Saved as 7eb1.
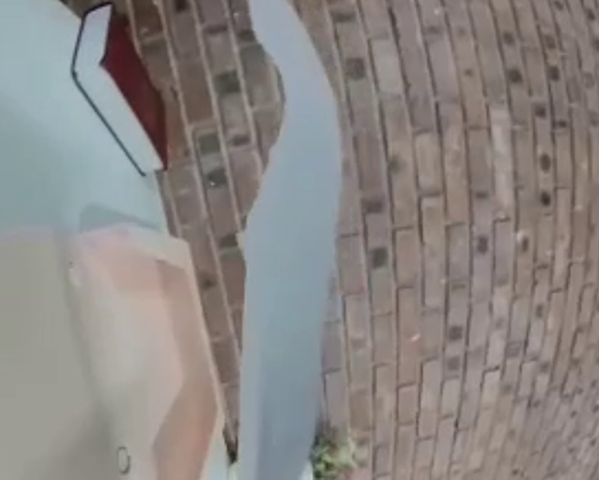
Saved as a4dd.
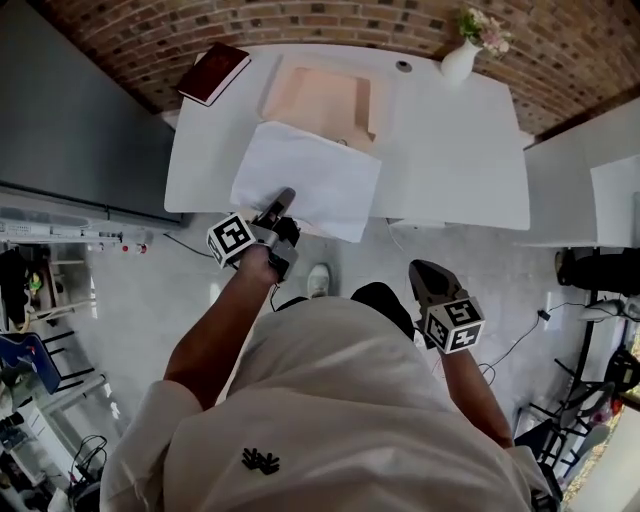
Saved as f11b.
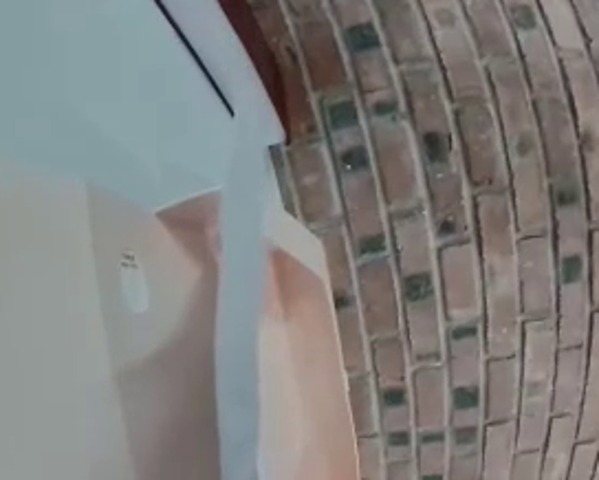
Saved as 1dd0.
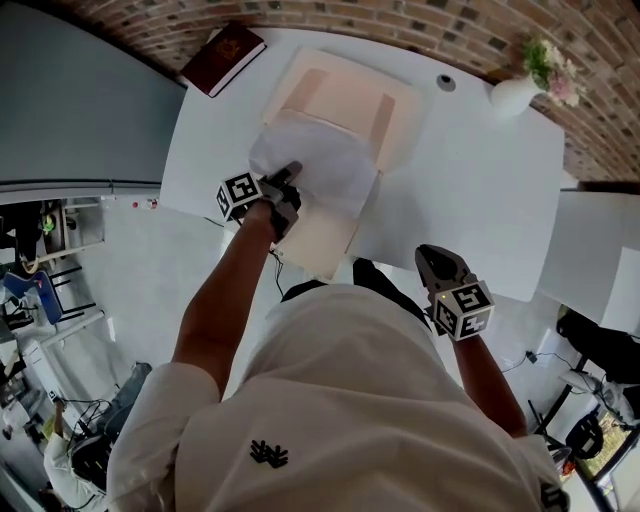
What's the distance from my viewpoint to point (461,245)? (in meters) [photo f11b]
It's about 0.498 m away.
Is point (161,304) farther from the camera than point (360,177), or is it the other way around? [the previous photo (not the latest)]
The farther one is point (360,177).
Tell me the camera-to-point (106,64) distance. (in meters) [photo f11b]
Maybe 0.187 m.
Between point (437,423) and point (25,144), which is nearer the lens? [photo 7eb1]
Point (25,144) is the nearer one.
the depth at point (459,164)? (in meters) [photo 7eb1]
Roughly 0.739 m.
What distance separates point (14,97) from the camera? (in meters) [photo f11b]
Maybe 0.116 m.
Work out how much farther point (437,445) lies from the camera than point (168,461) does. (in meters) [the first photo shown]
My estimate is 0.488 m.
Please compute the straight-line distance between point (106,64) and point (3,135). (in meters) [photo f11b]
It's about 0.103 m.
